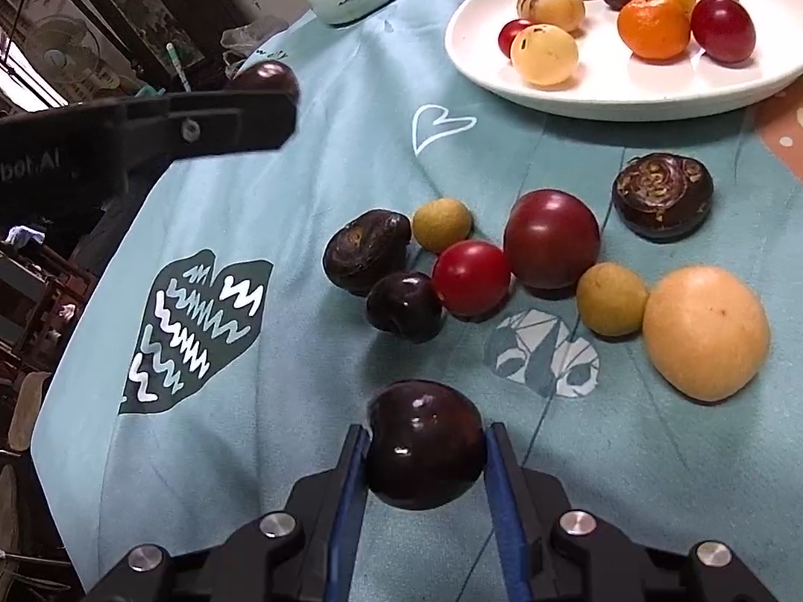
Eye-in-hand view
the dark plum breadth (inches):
1.1
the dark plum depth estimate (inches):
4.2
